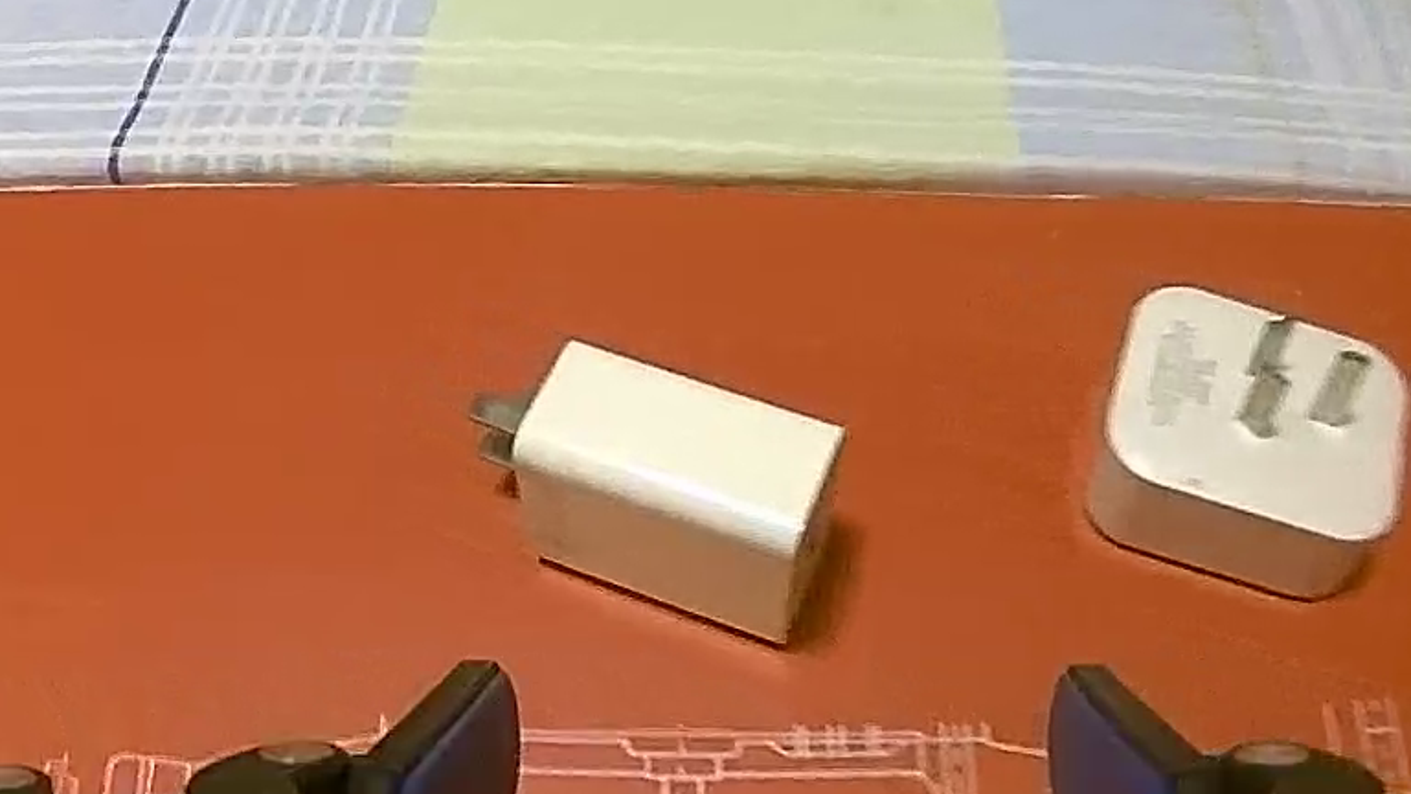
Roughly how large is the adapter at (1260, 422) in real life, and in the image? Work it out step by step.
True size ~ 5.2 cm
Opposite edges: (1215, 573), (1292, 317)
Size in pixels = sqrt((1292 - 1215)**2 + (573 - 317)**2) = 267 px
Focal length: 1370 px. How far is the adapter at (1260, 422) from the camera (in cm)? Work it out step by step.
Depth = focal length * true size / size in pixels = 1370 * 5.2 / 267 = 26.7 cm
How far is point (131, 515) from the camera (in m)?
0.254
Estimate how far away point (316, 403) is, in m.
0.272
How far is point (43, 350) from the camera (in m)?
0.276
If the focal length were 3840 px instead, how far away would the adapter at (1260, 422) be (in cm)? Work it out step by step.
Depth = focal length * true size / size in pixels = 3840 * 5.2 / 267 = 74.8 cm
